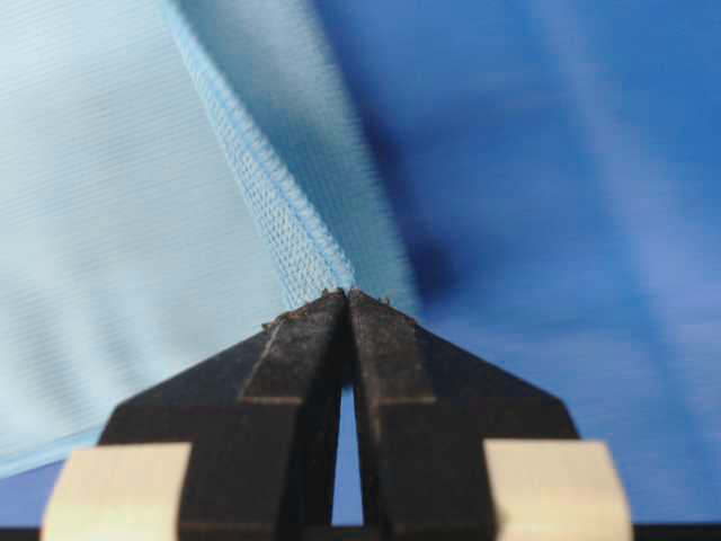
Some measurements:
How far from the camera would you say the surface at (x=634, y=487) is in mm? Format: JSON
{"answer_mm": 209}

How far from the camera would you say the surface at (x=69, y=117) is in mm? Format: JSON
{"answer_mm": 202}

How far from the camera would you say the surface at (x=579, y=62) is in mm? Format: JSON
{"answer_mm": 211}

